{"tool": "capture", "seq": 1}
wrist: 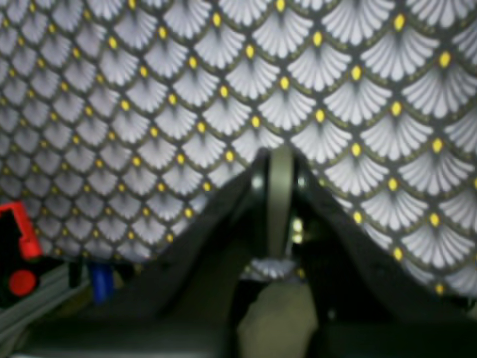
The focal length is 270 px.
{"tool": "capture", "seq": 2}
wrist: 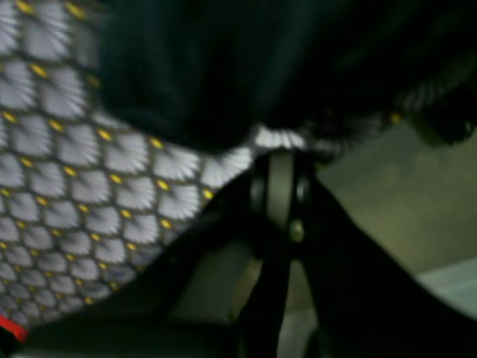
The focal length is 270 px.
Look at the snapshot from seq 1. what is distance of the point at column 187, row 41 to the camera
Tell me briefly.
About 0.173 m.
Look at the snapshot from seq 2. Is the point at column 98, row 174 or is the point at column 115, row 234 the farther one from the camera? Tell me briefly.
The point at column 115, row 234, by depth.
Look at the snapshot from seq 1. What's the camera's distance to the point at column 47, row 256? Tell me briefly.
Close to 0.290 m.
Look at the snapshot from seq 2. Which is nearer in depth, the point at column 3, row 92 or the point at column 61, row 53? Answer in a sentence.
That would be the point at column 61, row 53.
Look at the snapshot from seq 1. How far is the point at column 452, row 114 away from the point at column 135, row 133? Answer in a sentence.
The distance is about 0.197 m.
